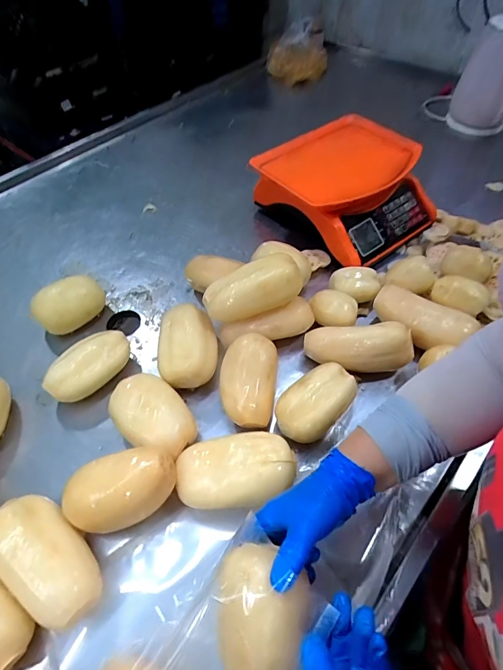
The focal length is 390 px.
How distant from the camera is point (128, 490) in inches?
16.98

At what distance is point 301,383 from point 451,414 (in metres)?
0.19

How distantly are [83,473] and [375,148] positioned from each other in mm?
754

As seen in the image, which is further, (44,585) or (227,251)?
(227,251)

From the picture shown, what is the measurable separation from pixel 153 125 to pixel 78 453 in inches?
34.68

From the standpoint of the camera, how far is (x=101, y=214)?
0.84m

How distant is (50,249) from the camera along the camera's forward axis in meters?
0.81

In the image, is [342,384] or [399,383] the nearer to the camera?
[342,384]

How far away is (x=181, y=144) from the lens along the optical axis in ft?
3.62

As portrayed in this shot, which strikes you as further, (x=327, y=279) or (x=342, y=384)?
(x=327, y=279)

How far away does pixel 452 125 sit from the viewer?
1.00 metres

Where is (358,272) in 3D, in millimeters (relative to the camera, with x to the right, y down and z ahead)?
(174, -103, 638)

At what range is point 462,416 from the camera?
0.37m

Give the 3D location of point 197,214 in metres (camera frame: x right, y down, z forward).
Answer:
(-0.118, -0.264, 0.852)

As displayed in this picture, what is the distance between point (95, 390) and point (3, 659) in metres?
0.30

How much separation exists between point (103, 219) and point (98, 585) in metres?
0.69

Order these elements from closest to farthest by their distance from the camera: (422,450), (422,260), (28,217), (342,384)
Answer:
(422,450) < (342,384) < (422,260) < (28,217)

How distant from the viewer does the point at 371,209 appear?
2.330ft

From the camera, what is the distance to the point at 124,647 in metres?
0.41

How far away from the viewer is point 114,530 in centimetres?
45.4

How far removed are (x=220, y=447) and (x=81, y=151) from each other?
0.93 meters

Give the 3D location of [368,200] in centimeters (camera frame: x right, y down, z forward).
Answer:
(20.1, -23.2, 67.3)

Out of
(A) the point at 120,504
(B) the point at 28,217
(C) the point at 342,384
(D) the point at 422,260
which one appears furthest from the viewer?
(B) the point at 28,217
